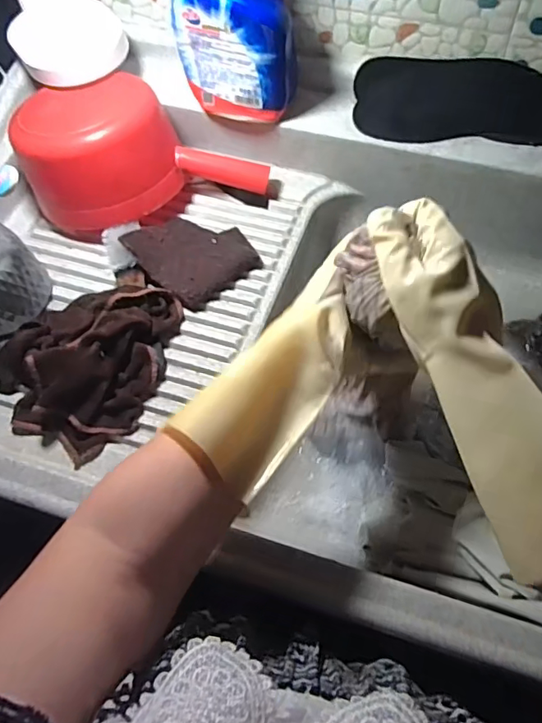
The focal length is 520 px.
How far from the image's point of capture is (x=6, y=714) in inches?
8.57

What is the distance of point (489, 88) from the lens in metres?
0.533

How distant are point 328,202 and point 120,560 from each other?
0.499 metres

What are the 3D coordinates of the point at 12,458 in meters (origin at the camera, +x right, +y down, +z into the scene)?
(-0.222, 0.084, 0.477)

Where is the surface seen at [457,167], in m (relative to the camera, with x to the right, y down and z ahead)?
(0.213, -0.221, 0.562)

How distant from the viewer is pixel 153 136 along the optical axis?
58.2cm

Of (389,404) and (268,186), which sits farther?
(268,186)

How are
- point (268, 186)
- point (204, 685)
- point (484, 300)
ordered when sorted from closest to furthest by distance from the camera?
point (204, 685), point (484, 300), point (268, 186)

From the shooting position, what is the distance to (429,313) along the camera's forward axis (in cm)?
34.1

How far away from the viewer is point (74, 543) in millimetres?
303

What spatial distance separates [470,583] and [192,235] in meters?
0.472

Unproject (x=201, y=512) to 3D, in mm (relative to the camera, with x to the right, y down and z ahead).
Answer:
(-42, 94, 333)

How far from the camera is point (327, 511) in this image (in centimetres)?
56.9

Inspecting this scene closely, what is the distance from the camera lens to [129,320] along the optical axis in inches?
20.40

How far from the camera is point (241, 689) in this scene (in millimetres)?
252

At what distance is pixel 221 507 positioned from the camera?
34.5 cm

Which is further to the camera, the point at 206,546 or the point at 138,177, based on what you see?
the point at 138,177

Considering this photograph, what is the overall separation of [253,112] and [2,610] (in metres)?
0.537

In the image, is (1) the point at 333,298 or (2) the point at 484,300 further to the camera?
(1) the point at 333,298

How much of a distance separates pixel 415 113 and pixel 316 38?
150 mm

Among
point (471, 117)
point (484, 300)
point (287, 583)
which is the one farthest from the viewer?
point (471, 117)

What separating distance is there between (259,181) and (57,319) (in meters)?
0.282

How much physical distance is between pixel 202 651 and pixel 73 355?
313mm
